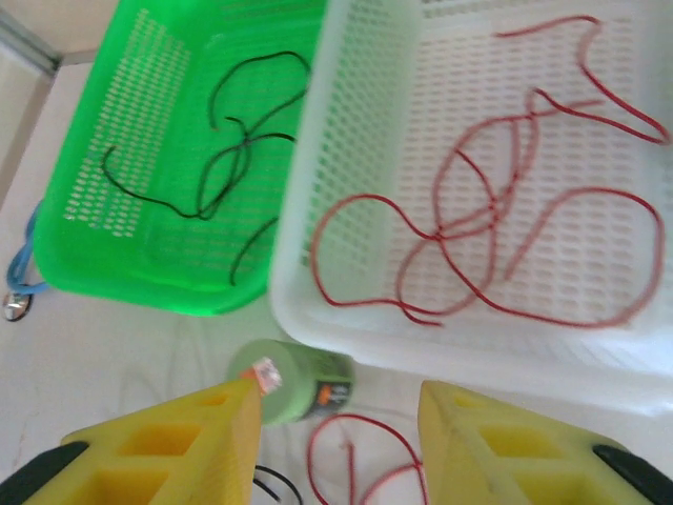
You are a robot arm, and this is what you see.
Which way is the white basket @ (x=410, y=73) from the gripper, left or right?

right

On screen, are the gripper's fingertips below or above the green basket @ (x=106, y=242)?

below

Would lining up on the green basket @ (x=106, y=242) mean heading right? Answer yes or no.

no

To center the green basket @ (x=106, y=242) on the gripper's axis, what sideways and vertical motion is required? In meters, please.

left 0.233 m / down 0.104 m

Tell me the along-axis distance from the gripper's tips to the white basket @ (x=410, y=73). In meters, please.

approx. 0.348 m

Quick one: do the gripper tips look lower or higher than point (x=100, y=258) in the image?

lower

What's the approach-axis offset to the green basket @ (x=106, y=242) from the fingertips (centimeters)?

approx. 30.2 cm

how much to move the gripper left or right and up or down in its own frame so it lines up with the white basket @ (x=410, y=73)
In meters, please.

right 0.066 m / up 0.049 m

